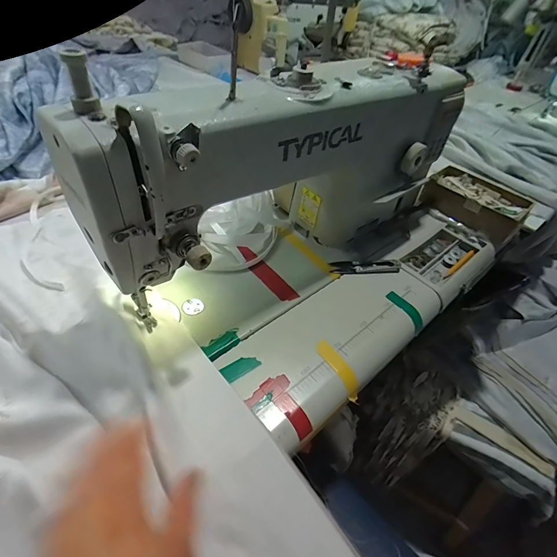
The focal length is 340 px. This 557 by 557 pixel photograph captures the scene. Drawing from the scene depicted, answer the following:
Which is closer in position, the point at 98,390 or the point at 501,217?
the point at 98,390

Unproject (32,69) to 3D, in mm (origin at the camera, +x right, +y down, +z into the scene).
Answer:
(-472, -401, 654)

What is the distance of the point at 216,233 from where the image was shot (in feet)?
1.553

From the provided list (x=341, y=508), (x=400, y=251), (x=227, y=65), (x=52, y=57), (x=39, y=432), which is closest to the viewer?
(x=39, y=432)

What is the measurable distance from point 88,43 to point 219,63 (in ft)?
1.632

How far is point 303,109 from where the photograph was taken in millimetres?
300

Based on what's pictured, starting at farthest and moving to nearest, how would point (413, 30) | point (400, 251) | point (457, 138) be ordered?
1. point (413, 30)
2. point (457, 138)
3. point (400, 251)

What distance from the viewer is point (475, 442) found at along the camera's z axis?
65.5cm

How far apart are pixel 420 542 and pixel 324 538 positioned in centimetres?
75.6

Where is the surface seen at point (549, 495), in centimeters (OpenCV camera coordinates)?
(49.0, 39.2, 61.7)

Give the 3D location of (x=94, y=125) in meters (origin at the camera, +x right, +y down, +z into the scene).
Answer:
(-0.120, -0.100, 0.222)

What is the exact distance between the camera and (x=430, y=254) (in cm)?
54.1

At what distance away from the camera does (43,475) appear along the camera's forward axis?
0.797 ft

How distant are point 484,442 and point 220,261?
2.018 ft

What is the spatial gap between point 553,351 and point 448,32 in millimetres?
1284

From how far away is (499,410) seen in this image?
0.695 metres

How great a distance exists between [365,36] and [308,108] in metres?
1.415

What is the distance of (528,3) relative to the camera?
1350 millimetres

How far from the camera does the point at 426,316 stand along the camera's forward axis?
0.457 m

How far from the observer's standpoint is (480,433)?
2.191 ft

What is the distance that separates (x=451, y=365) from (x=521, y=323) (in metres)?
0.217

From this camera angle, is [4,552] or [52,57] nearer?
[4,552]

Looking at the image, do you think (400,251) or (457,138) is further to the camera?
(457,138)
